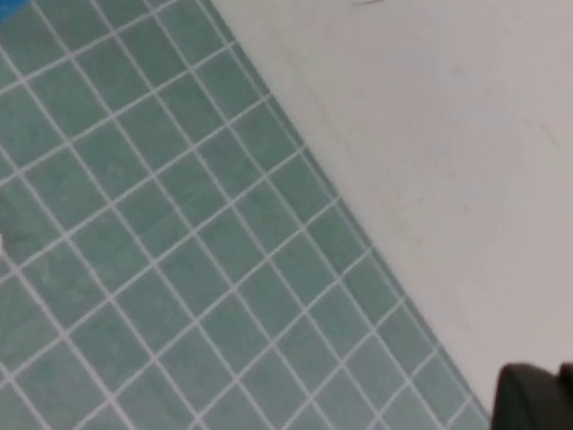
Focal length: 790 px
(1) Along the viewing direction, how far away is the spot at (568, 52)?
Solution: In this image, the depth of the spot at (568, 52) is roughly 46.9 cm.
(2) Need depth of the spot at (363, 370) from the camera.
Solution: In camera coordinates, the spot at (363, 370) has a depth of 62.1 cm.
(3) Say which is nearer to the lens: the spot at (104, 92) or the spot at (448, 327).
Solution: Depth-wise, of the spot at (104, 92) and the spot at (448, 327), the nearer is the spot at (104, 92).
